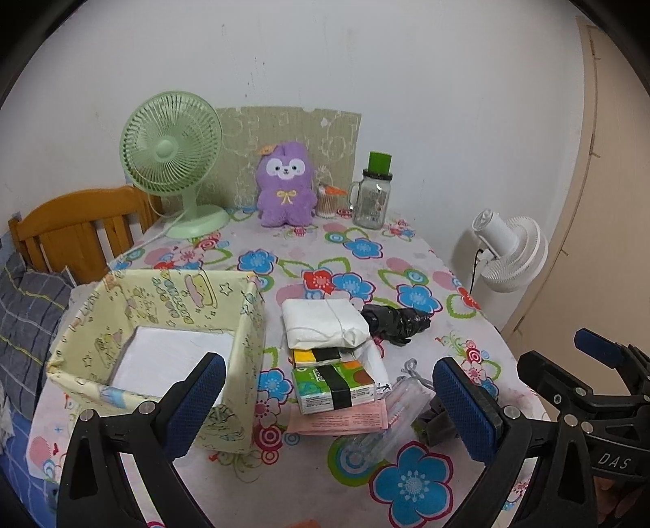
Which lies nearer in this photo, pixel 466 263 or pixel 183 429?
pixel 183 429

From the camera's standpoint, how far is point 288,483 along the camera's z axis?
166mm

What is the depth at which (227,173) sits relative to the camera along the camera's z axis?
0.592 meters

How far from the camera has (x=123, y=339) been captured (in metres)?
0.236

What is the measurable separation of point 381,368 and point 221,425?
0.177 meters

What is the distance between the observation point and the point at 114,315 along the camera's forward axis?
223 millimetres

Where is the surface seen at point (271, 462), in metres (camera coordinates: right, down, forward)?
(-0.051, 0.162, 0.180)

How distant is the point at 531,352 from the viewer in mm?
101

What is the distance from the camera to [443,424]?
0.605 ft

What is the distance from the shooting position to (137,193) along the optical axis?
517 millimetres

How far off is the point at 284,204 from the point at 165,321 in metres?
0.368

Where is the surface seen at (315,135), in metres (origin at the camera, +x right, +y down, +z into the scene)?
(-0.031, -0.389, 0.571)

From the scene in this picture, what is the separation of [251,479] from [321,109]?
28.47 inches

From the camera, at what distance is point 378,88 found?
19.89 inches

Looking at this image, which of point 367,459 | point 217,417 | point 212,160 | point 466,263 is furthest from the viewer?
point 466,263

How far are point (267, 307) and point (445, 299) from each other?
29.8 centimetres

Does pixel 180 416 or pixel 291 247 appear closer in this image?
pixel 180 416

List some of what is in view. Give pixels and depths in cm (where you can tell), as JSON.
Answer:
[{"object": "black crumpled bag", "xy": [396, 320], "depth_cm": 30.8}, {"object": "purple plush", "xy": [286, 190], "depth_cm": 53.1}, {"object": "green tissue pack", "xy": [333, 386], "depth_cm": 21.6}, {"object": "wooden headboard", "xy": [77, 231]}, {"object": "green lid", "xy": [380, 163], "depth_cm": 51.5}, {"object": "pink sheet", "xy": [337, 420], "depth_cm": 20.4}]
